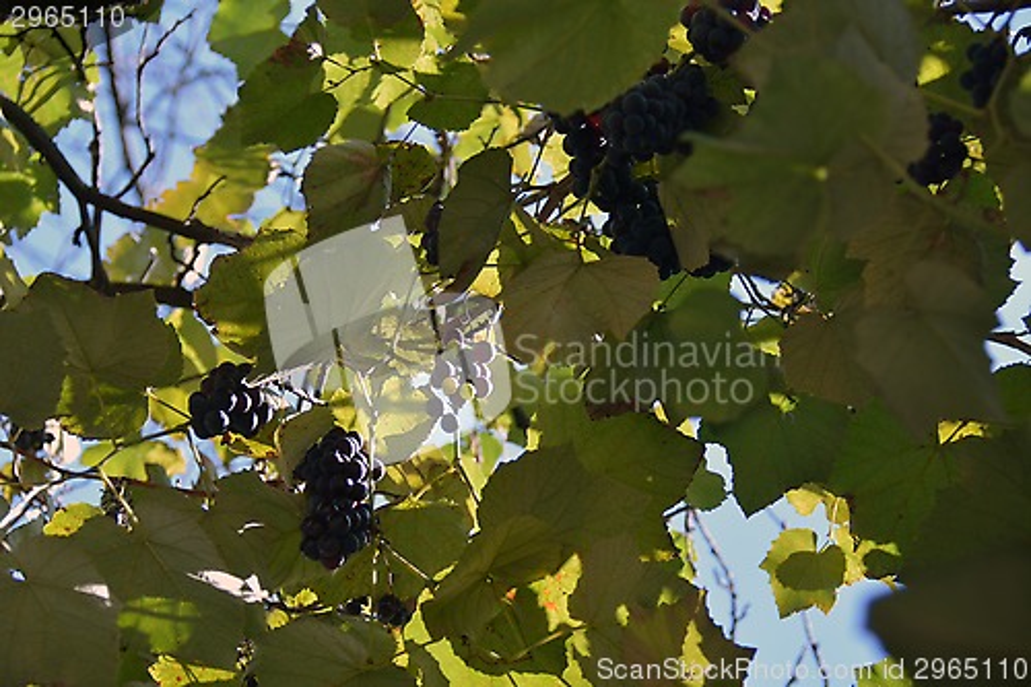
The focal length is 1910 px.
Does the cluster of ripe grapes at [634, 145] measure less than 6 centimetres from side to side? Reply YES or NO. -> NO
